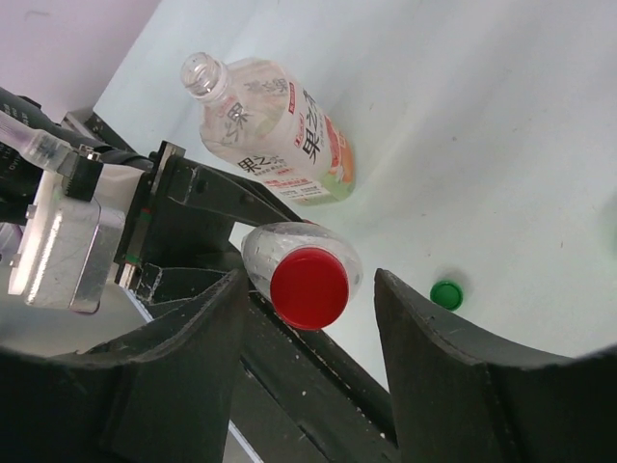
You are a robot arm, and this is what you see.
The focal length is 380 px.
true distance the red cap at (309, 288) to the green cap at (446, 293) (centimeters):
25.4
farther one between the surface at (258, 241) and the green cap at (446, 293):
green cap at (446, 293)
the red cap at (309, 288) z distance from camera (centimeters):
14.8
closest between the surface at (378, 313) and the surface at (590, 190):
surface at (378, 313)
